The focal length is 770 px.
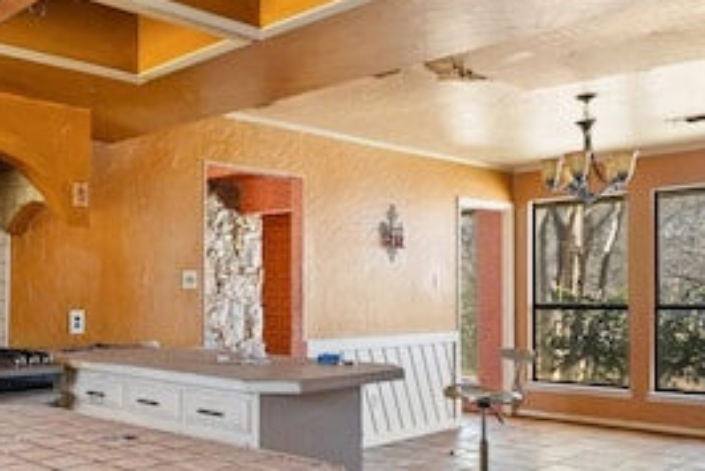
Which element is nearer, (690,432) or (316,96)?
(316,96)

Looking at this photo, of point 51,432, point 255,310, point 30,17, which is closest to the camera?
point 51,432

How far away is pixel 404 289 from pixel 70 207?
142 inches

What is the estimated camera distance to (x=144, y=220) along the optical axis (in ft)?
14.9

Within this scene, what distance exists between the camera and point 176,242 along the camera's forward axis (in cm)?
471

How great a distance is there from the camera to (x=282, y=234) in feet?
19.9

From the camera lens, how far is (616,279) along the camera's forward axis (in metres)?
7.72

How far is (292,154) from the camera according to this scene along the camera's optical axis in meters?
5.66

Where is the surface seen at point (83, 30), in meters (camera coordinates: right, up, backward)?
(-1.11, 0.85, -3.09)

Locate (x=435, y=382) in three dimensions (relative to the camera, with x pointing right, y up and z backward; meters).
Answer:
(0.67, -1.31, -7.03)

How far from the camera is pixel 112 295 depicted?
4284 millimetres

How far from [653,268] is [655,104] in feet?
7.39

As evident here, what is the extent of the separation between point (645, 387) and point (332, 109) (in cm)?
401

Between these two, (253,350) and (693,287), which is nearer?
(253,350)

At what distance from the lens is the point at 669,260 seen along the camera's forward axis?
7.45m

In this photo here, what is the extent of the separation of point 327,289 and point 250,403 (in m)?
3.14

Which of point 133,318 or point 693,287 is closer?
point 133,318

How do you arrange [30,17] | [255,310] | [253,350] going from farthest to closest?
1. [255,310]
2. [253,350]
3. [30,17]

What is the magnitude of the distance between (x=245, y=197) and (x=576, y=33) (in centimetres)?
310

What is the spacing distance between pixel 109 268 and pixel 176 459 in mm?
2865

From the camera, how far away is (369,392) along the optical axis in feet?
20.0

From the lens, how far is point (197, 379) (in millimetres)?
2908

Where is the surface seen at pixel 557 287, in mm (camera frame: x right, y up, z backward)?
(1850, -527, -7991)
